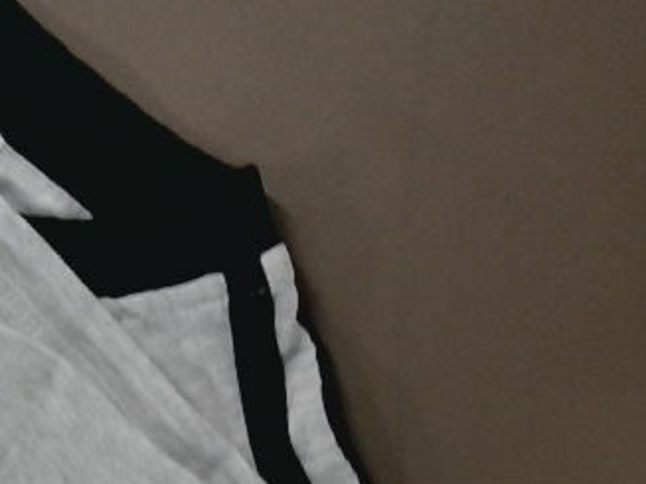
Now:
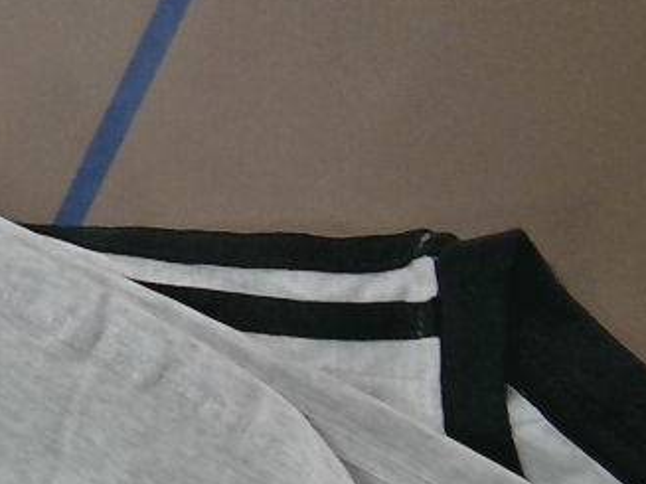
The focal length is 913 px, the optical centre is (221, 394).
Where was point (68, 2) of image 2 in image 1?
out of view
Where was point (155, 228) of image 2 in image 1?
out of view
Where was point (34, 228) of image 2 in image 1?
out of view
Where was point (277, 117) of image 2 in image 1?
out of view
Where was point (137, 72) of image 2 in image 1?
out of view
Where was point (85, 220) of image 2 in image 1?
out of view
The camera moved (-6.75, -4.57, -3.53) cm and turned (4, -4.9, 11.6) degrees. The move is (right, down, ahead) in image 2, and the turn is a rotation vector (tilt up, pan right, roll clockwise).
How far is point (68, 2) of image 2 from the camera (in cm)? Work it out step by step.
Same point in image 1: out of view, so can't triangulate
Depth by eye ≈ 29.2 cm
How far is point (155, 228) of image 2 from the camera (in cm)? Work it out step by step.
Same point in image 1: out of view, so can't triangulate
Depth by eye ≈ 29.2 cm
